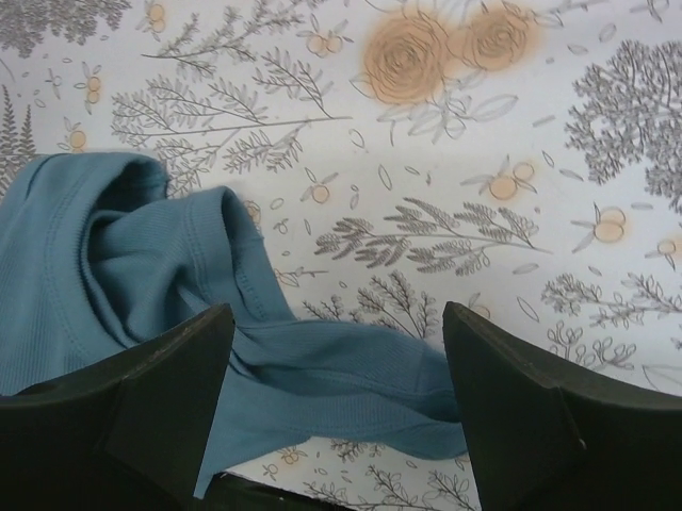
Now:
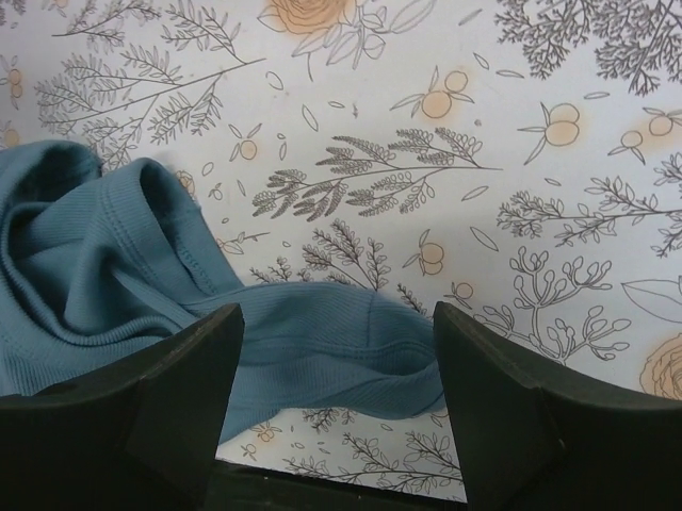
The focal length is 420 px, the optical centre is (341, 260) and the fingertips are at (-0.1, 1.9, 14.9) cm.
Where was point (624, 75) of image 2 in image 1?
[667, 194]
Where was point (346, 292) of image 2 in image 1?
[400, 338]
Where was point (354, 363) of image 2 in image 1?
[400, 404]
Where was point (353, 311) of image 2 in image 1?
[401, 355]
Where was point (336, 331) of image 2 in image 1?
[380, 371]
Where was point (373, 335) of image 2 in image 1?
[416, 380]
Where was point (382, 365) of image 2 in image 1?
[423, 408]
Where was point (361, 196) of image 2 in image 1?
[422, 254]
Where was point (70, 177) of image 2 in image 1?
[136, 187]
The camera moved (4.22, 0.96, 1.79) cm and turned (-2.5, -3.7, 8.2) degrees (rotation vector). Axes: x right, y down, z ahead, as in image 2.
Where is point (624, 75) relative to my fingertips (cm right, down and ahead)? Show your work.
Match in image 1: (667, 194)
Lens distortion: small
Without the rotation = (667, 194) rotated by (2.5, 3.7, -8.2) degrees = (701, 120)
Parallax in x = 701 − 624 = 77 px
Pixels from centre = 701 − 341 = 360 px
Depth = (focal length × move right − pixels from centre × move ahead) / parallax = (420 × 4.22 − 360 × 1.79) / 77 = (1772.4 − 644.4) / 77 = 1128 / 77 = 14.6 cm
Right of the camera ≈ 10.0 cm
Down from the camera ≈ -6.6 cm
From the fingertips = (right, down, depth) − fingertips = (10.0, -6.6, 14.6) − (-0.1, 1.9, 14.9) = (10.1, -8.5, -0.3) cm
Would closing now pinch that exact spot? no
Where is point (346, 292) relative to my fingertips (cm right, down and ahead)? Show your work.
Match in image 1: (400, 338)
Lens distortion: small
Without the rotation = (400, 338) rotated by (2.5, 3.7, -8.2) degrees = (437, 309)
Parallax in x = 437 − 346 = 91 px
Pixels from centre = 437 − 341 = 96 px
Depth = (focal length × move right − pixels from centre × move ahead) / parallax = (420 × 4.22 − 96 × 1.79) / 91 = (1772.4 − 171.84) / 91 = 1600.56 / 91 = 17.6 cm
Right of the camera = (x − centre x) × depth / focal length = (346 − 341) × 17.6 / 420 = 0.2 cm
Down from the camera = (y − centre y) × depth / focal length = (292 − 260) × 17.6 / 420 = 1.3 cm
From the fingertips = (right, down, depth) − fingertips = (0.2, 1.3, 17.6) − (-0.1, 1.9, 14.9) = (0.3, -0.6, 2.7) cm
Would closing now pinch that exact spot? no
